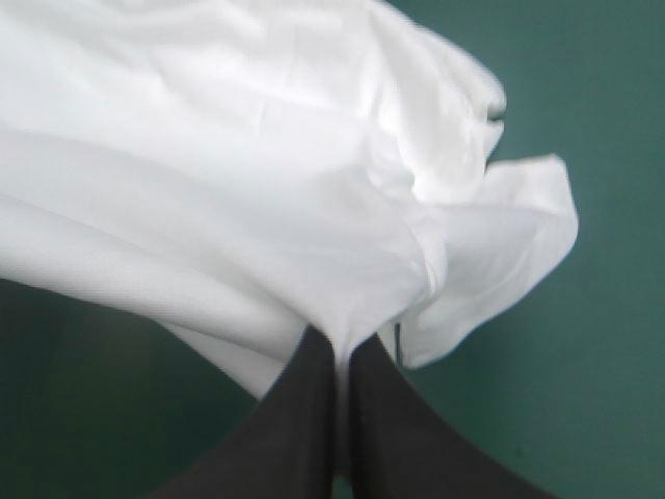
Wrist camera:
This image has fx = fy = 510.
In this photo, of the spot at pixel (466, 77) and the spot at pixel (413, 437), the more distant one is the spot at pixel (466, 77).
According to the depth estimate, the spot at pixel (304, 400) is 8.4 cm from the camera.
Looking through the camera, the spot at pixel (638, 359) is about 26.9 cm away.
